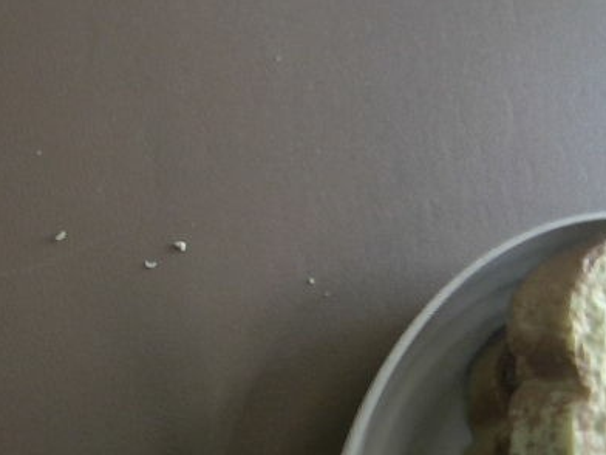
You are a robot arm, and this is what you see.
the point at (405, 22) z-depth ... 8.6 inches
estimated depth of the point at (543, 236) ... 8.2 inches
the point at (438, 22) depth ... 8.8 inches
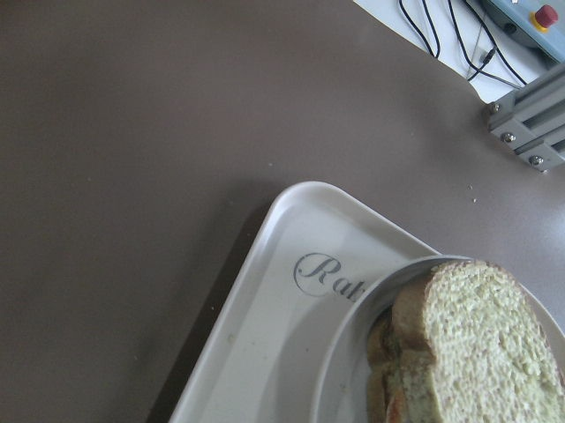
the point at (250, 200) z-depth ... 9.2 inches
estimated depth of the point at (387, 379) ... 7.9 inches
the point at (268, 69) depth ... 10.6 inches
